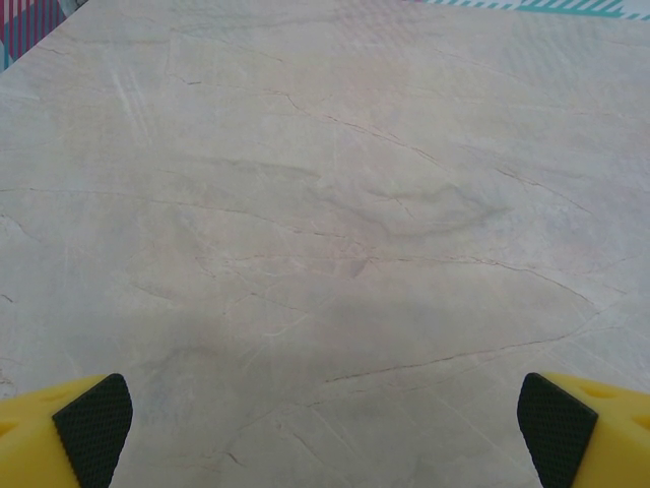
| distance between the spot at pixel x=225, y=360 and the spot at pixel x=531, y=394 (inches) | 4 |
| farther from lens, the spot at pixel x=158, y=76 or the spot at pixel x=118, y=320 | spot at pixel x=158, y=76 |
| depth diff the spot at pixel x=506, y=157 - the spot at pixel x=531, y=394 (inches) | 5 |
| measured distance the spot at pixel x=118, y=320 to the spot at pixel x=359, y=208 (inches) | 5 |
